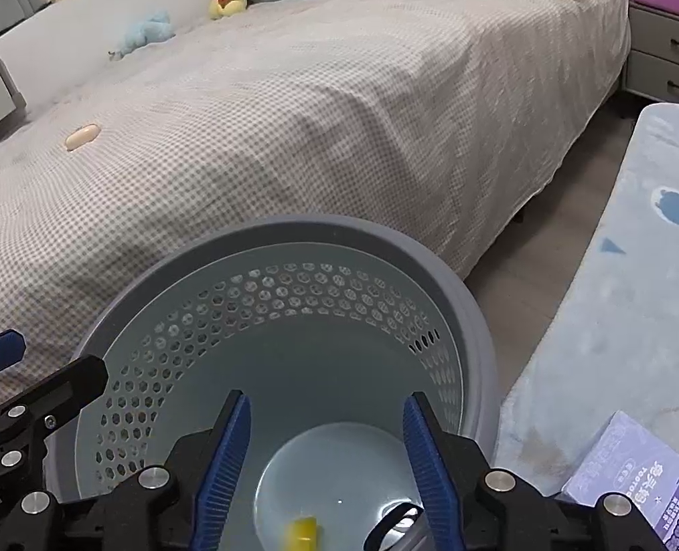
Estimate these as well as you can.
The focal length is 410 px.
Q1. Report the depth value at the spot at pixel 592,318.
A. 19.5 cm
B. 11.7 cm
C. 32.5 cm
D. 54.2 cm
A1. A

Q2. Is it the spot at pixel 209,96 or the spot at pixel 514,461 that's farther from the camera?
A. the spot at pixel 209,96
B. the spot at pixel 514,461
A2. A

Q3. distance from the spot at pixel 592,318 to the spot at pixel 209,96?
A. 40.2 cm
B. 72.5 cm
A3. A

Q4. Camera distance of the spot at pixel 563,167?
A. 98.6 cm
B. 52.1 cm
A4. A

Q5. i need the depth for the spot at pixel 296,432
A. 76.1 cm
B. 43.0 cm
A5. B

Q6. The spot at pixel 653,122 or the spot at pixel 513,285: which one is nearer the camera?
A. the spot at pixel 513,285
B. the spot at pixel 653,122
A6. B

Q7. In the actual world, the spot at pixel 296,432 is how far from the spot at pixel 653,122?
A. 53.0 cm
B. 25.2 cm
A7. A

